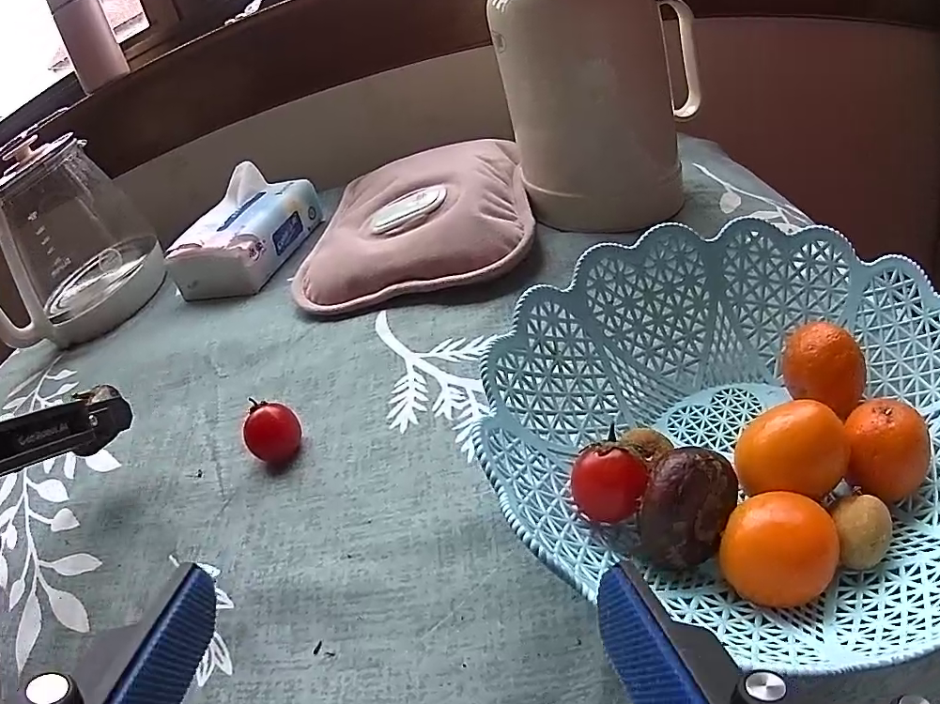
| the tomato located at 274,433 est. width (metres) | 0.031 |
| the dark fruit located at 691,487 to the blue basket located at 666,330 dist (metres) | 0.108 |
